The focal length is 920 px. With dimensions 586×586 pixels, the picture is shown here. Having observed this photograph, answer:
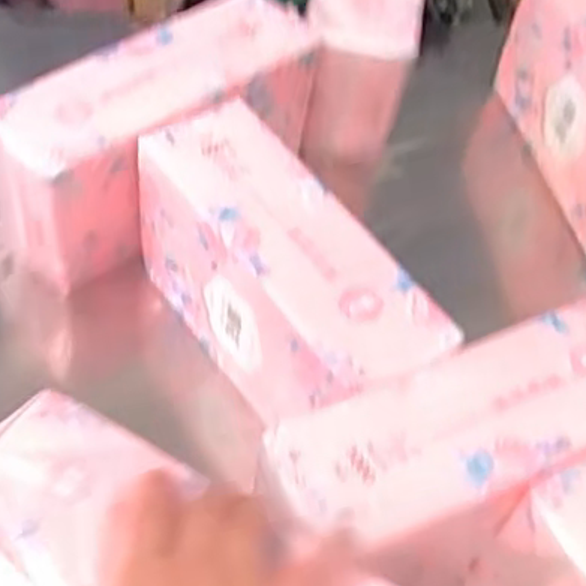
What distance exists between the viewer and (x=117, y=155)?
65.3cm

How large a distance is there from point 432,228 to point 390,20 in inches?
15.32

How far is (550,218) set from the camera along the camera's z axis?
82.5cm

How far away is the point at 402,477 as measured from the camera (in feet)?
1.624

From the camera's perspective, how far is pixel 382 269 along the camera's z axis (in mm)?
588

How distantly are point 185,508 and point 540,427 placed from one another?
0.210 meters

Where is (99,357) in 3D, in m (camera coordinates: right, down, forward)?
(-0.165, 0.055, 0.768)

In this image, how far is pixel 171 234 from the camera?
2.178 ft

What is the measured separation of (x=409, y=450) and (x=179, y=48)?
0.378 metres

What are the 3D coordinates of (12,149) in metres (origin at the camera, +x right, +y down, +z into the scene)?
(-0.195, -0.100, 0.632)

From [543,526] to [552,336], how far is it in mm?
127

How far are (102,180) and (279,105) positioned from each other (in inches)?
6.75

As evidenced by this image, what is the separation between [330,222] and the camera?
0.615m

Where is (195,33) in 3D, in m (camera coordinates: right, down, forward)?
(-0.077, -0.200, 0.727)

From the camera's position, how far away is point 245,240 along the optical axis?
591 millimetres

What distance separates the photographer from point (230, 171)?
633 millimetres

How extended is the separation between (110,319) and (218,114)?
19.8 cm

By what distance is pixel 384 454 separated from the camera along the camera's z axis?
0.500 m
